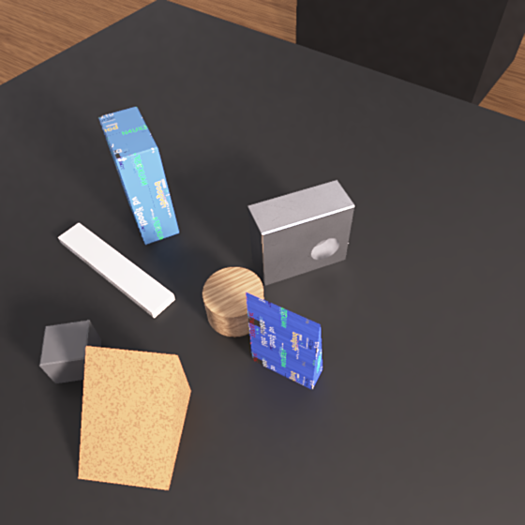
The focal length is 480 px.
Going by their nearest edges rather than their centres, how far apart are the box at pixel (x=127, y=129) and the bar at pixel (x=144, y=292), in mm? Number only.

22

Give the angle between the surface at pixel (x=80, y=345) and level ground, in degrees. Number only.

0

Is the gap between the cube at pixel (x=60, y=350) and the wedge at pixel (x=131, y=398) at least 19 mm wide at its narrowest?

No.

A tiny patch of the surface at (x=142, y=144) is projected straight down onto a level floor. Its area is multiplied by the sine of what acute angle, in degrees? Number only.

90

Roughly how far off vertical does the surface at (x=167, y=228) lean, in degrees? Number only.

0

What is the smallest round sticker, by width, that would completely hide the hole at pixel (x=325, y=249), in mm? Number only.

23

